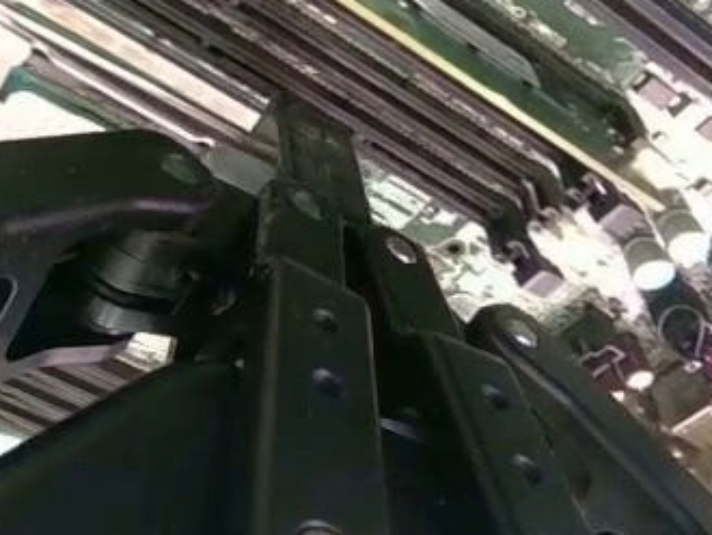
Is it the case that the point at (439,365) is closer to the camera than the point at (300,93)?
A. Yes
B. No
A

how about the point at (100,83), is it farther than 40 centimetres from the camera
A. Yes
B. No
B

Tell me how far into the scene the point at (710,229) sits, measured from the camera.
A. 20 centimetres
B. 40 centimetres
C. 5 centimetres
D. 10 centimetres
A

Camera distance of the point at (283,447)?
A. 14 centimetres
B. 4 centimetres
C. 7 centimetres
C

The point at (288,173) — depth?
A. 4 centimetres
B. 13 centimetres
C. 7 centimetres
B

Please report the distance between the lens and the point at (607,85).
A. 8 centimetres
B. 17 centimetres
B

